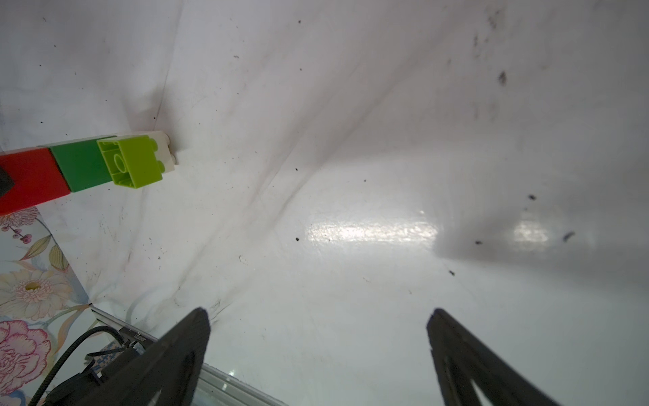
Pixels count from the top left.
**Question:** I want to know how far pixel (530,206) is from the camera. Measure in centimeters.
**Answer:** 9.2

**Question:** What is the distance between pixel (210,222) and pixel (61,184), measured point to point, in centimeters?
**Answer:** 9.4

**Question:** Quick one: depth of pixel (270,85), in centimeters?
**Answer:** 12.8

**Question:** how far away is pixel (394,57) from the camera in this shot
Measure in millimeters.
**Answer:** 96

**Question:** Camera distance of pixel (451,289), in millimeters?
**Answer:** 120

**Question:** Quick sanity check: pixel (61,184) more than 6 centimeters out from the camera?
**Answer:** yes

